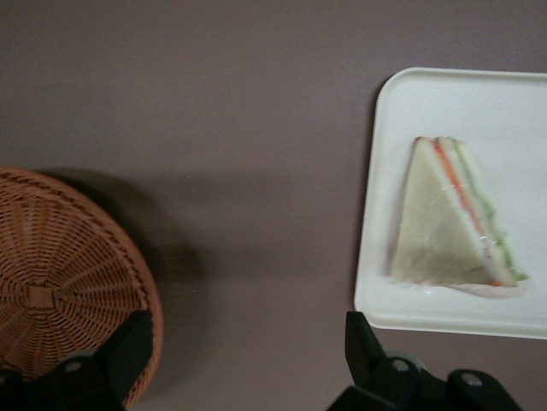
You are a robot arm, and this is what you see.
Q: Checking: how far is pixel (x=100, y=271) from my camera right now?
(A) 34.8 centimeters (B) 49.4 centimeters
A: (A)
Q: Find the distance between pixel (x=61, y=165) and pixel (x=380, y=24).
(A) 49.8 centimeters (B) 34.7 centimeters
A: (B)
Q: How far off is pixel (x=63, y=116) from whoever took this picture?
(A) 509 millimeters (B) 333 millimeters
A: (B)
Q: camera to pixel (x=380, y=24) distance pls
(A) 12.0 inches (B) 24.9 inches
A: (A)
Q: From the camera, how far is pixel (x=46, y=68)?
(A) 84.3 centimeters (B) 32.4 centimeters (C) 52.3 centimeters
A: (B)
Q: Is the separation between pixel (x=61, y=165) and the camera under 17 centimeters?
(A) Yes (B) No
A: (B)
